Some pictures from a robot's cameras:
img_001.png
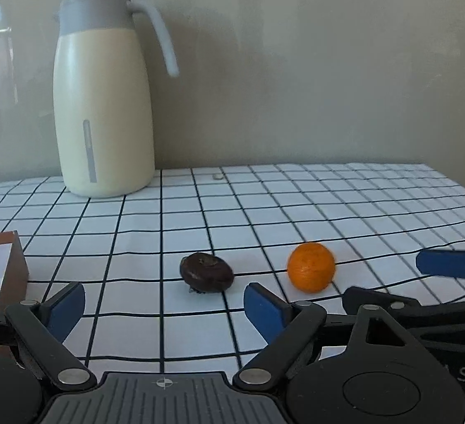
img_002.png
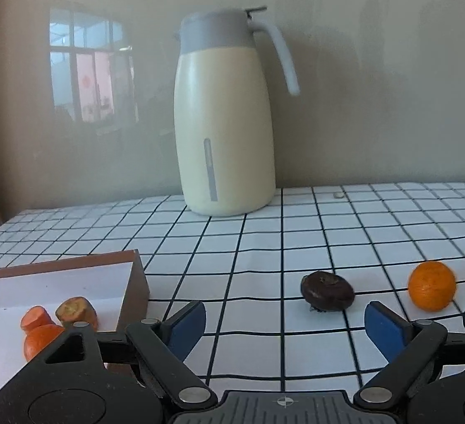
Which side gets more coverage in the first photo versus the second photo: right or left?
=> Right.
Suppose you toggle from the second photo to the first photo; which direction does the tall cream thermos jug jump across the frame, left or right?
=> Left.
